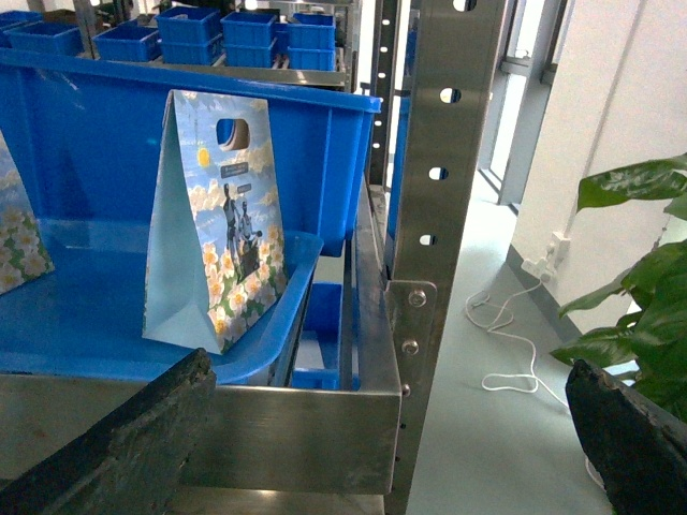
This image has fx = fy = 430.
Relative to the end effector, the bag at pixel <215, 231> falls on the left.
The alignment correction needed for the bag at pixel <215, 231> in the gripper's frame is 98 mm left and 43 mm down.
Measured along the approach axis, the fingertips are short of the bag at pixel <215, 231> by 163 mm.
